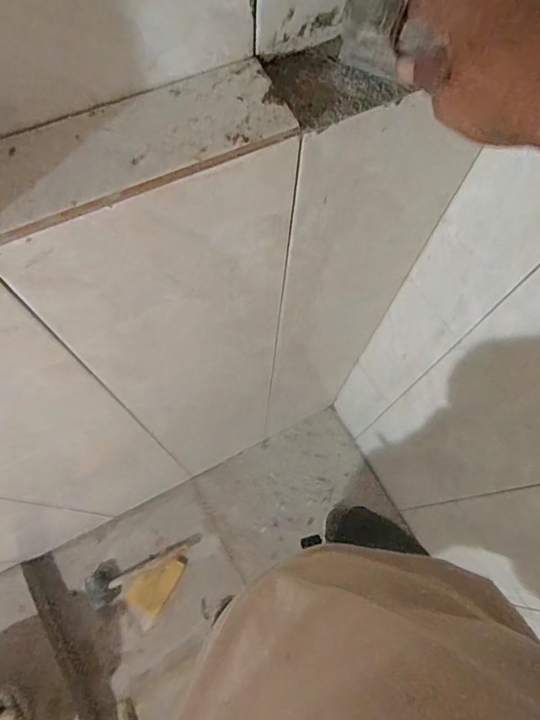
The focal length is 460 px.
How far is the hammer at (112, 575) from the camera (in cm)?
123.9
